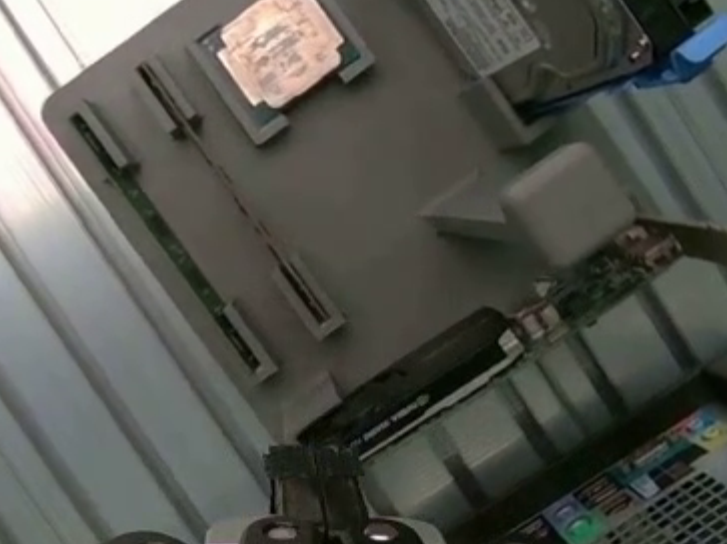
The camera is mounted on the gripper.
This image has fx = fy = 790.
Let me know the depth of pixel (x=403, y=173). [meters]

0.361 m

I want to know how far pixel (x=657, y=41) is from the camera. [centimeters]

22.1 cm

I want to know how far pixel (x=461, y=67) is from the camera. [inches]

13.9 in

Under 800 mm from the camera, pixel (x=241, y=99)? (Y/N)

Y

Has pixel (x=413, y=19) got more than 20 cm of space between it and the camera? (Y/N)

Y

